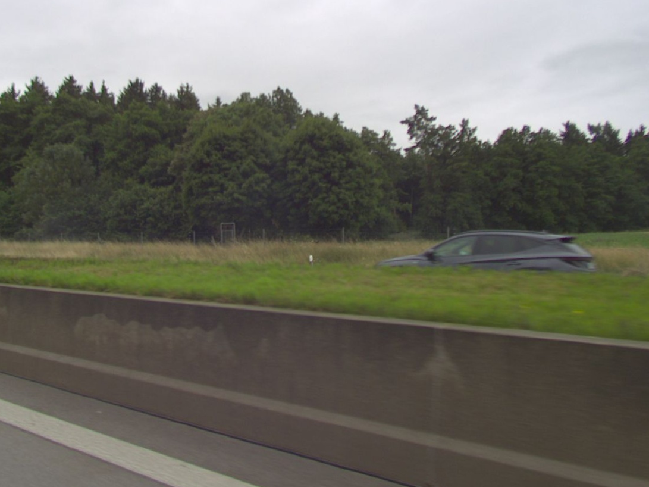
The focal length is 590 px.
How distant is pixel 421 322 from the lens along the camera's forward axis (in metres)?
3.92

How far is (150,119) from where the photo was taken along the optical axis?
63.7 metres

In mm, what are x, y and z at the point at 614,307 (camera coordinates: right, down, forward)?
(1960, 421, 4483)

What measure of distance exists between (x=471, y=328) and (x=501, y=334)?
167mm

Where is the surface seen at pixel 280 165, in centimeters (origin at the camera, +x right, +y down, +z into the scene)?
(-320, -548, 4257)

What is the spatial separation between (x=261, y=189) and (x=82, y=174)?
3127 centimetres

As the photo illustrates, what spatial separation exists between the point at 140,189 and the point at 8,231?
1665cm

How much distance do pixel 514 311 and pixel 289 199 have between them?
1491 inches

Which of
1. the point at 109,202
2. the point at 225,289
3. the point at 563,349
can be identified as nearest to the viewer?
the point at 563,349

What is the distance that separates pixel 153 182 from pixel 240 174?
72.6 feet

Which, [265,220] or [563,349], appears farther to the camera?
[265,220]

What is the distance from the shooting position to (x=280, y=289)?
544 centimetres

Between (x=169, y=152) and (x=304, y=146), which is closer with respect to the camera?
(x=304, y=146)

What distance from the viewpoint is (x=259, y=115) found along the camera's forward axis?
2225 inches

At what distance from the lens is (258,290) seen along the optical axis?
5236 mm

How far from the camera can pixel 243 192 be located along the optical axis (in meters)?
40.3

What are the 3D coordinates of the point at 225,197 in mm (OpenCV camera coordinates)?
(-6799, -3048, 40081)

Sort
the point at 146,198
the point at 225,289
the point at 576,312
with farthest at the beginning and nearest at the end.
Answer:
1. the point at 146,198
2. the point at 225,289
3. the point at 576,312

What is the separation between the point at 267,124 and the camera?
188 ft

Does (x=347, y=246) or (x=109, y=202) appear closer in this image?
(x=347, y=246)

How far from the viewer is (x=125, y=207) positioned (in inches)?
2125

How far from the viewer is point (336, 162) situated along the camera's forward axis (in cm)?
4121

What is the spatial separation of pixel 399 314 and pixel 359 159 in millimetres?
38558
